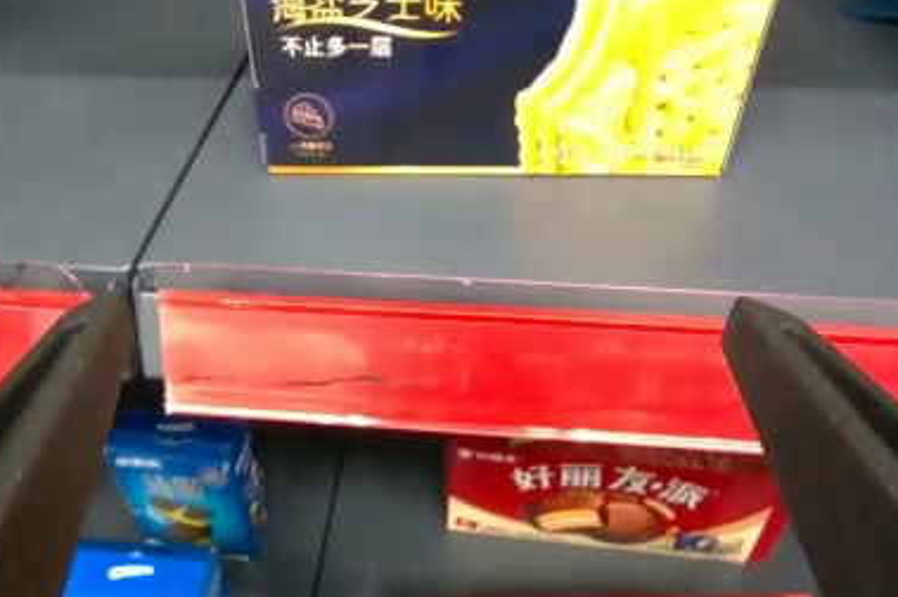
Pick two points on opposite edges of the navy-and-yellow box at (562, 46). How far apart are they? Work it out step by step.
Real size ≈ 18.6 cm
Edges: (249, 46), (759, 46)
Size in pixels = 759 − 249 = 510 px
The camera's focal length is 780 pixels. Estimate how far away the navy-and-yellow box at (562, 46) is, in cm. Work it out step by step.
Depth = focal length × real size ÷ size in pixels = 780 × 18.6 ÷ 510 = 28.4 cm
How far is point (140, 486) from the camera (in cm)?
56.8
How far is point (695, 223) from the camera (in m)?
0.282
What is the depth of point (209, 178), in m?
0.298
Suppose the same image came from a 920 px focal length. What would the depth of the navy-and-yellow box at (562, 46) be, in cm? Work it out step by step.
Depth = focal length × real size ÷ size in pixels = 920 × 18.6 ÷ 510 = 33.6 cm
